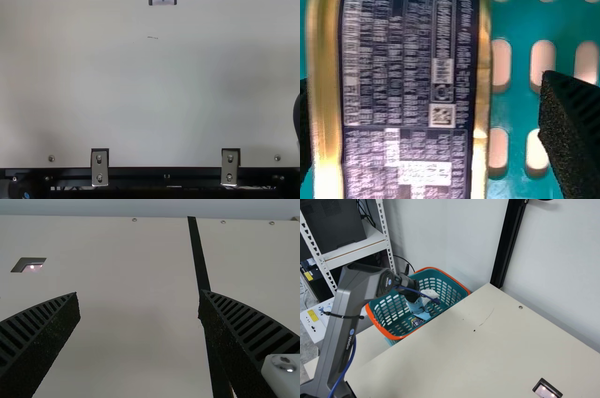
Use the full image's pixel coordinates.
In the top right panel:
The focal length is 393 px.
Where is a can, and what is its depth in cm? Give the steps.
Pixel: (407, 129)
Endpoints: (311, 126), (488, 126)
Apparent size = 488 - 311 = 177 px
Physical size ≈ 5.1 cm
Depth = focal length · physical size / apparent size = 393 · 5.1 / 177 = 11.3 cm
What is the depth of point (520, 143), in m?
0.172
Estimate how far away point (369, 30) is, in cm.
11.0
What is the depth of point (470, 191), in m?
0.119
